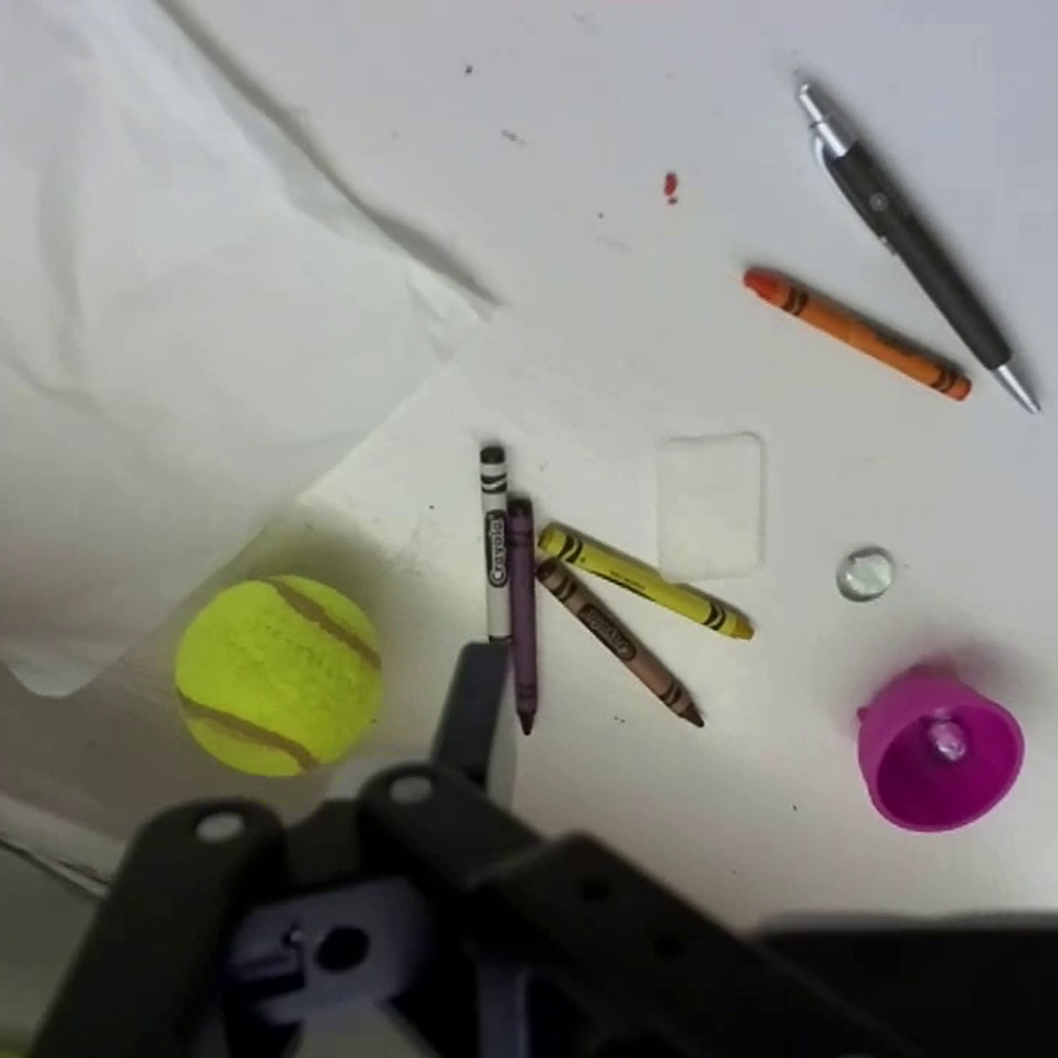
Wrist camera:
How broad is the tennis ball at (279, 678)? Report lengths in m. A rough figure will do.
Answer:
0.06 meters.
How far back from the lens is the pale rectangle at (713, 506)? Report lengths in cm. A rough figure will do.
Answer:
37 centimeters.
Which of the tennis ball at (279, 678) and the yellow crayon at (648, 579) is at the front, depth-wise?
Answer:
The tennis ball.
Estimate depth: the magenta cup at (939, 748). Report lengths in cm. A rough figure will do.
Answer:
41 centimeters.
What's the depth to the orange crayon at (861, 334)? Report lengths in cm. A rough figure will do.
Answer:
34 centimeters.
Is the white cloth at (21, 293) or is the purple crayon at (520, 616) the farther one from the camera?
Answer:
The purple crayon.
